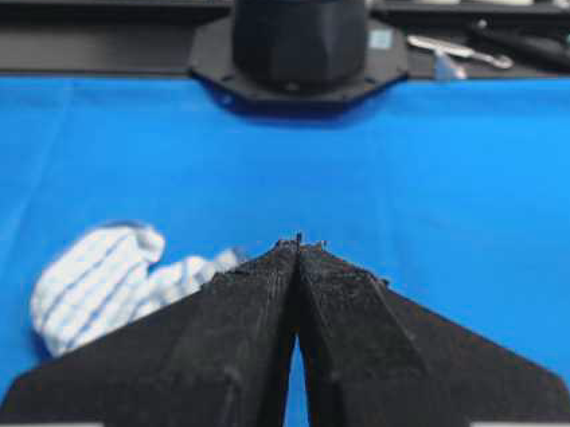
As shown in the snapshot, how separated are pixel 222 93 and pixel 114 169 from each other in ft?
0.467

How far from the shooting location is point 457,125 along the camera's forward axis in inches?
29.28

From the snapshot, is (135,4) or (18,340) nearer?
(18,340)

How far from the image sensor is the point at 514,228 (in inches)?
24.50

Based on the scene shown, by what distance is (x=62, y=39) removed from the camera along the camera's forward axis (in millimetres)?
899

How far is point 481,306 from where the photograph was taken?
21.72 inches

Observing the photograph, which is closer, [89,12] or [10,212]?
[10,212]

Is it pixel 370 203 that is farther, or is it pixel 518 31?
pixel 518 31

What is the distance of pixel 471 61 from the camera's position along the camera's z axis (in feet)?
2.840

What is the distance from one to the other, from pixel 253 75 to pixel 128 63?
14.9 cm

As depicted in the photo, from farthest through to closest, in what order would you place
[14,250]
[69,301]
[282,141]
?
[282,141] → [14,250] → [69,301]

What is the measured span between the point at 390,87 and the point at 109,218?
295 millimetres

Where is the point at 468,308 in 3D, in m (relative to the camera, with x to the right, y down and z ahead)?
(0.118, 0.061, 0.550)

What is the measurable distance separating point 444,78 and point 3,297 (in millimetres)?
446

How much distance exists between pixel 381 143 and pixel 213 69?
0.585ft

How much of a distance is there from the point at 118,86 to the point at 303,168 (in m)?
0.208

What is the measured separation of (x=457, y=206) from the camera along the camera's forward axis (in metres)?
0.644

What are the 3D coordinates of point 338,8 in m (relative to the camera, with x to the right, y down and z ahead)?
(0.046, -0.176, 0.738)

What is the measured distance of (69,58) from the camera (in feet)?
2.819

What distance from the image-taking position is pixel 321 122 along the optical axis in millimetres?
745

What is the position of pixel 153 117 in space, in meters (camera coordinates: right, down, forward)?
(-0.114, -0.084, 0.749)

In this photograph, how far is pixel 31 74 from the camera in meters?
0.817

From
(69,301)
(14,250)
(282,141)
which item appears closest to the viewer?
(69,301)
